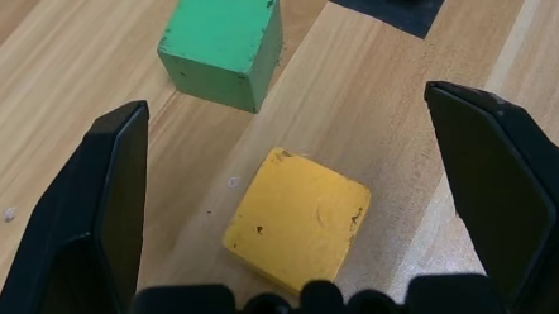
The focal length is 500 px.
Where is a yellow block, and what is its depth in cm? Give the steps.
Position in the image: (300, 218)
Endpoints: (268, 278), (324, 166)
Size in the image = √((324 - 268)² + (278 - 166)²) = 125 px
Real size ≈ 4.2 cm
Distance from the camera = focal length × real size / size in the image = 500 × 4.2 / 125 = 16.8 cm
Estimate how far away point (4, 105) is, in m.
0.245
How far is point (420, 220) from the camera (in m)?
0.195
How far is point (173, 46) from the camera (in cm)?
20.1
